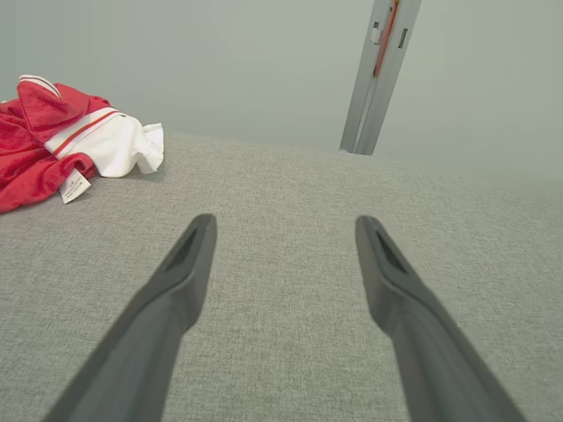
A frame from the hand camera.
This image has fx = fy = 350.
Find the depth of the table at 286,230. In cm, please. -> 28.9 centimetres
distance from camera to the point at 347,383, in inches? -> 7.6 inches
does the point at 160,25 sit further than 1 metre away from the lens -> nope
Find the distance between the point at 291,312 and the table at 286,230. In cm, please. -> 8.2 centimetres
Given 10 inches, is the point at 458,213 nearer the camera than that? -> nope
